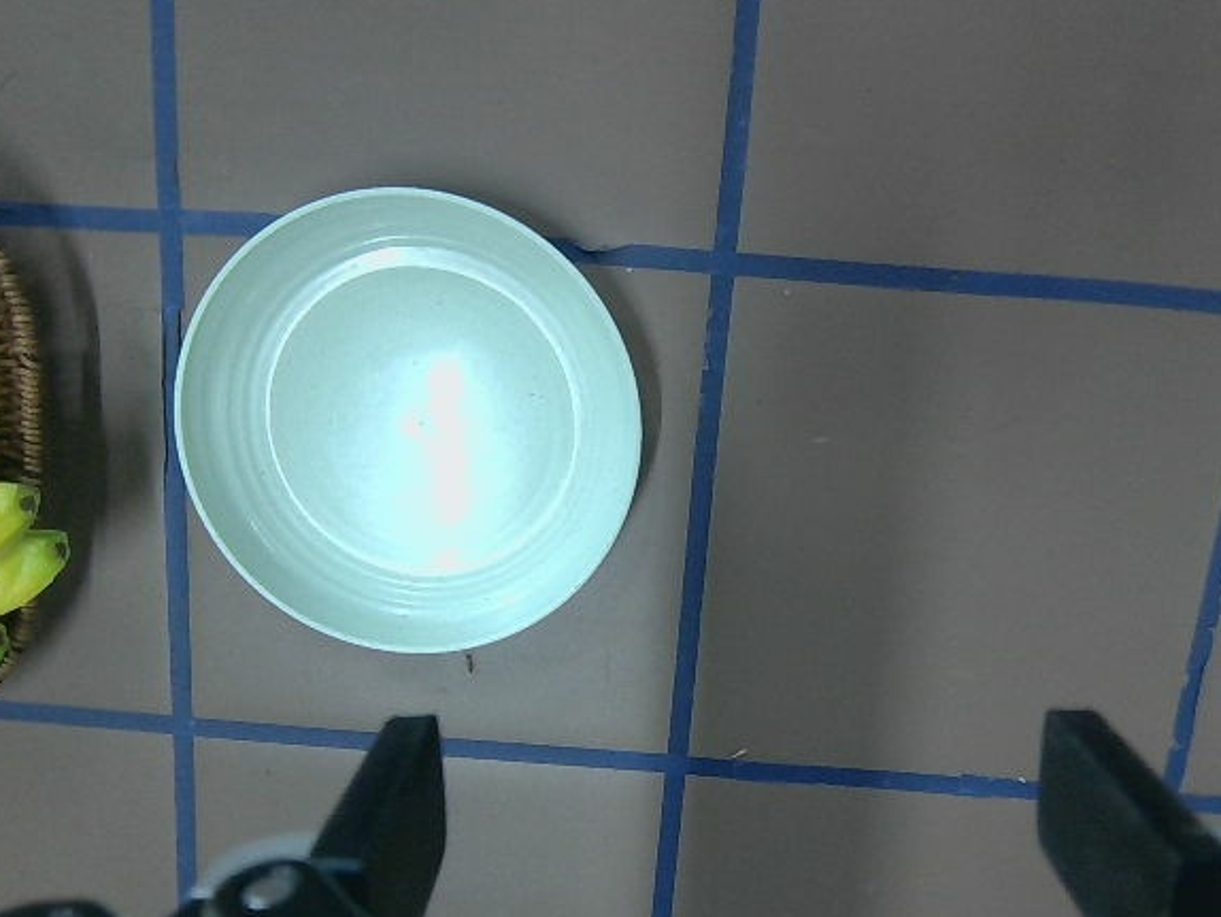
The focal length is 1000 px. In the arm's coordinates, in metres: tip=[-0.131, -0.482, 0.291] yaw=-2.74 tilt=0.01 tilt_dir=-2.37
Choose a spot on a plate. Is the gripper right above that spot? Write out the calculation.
Plate: pixel (407, 415)
Going straight down, the gripper lands at: (704, 446)
Offset right in the image ~ -0.132 m
Offset up in the image ~ 0.017 m
Image right, in the arm's axes = (cos(yaw), sin(yaw)) = (cos(-2.74), sin(-2.74)) = (-0.920, -0.391)
Image up, in the arm's axes = (-sin(yaw), cos(yaw)) = (0.391, -0.920)
Move = offset right * image right + offset up * image up = -0.132 * (-0.920, -0.391) + 0.017 * (0.391, -0.920) = (0.128, 0.036) m
Goal = tip + move = (-0.131, -0.482) + (0.128, 0.036) = (-0.003, -0.446) m
Distance to move = sqrt(0.128**2 + 0.036**2) = 0.133 m
Lined up (within 0.02 m)? 0.133 >= 0.02, so no
